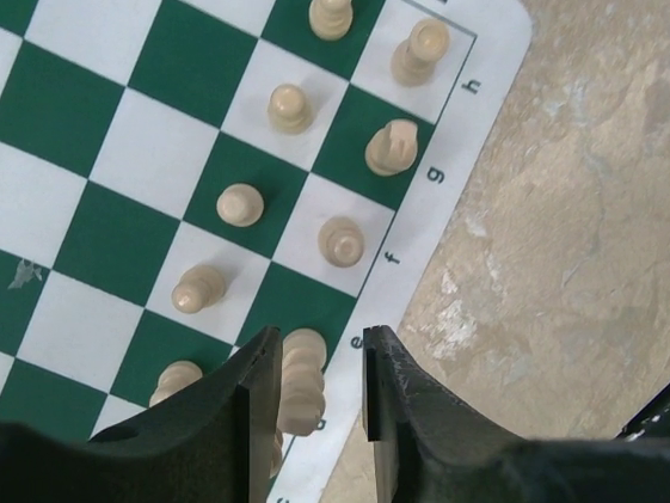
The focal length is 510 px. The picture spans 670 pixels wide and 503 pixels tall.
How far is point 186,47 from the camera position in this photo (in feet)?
0.622

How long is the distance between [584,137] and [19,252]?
8.78 inches

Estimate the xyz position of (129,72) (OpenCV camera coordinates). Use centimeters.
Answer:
(-7.5, -6.5, 18.9)

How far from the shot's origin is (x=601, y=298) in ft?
0.692

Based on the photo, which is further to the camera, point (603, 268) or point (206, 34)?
point (603, 268)

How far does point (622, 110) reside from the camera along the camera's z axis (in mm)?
202

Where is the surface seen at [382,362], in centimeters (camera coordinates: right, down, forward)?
(1.0, 2.4, 11.1)

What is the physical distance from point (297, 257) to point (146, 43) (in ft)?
0.314

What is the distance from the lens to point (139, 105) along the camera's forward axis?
0.191m

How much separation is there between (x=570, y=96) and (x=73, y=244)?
20.1 centimetres

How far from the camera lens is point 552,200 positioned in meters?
0.205

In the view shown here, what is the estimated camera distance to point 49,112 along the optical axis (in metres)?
0.189

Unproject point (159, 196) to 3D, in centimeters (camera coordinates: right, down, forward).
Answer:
(-6.6, -2.1, 19.5)

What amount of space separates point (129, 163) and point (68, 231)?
3.4 centimetres

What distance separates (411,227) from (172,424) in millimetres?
140

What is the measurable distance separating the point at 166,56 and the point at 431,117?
10.1 centimetres

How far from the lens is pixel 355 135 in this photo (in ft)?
0.645

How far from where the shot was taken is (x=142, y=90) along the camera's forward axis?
0.190m

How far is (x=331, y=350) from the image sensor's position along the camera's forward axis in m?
0.205

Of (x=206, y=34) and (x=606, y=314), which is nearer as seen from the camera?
(x=206, y=34)
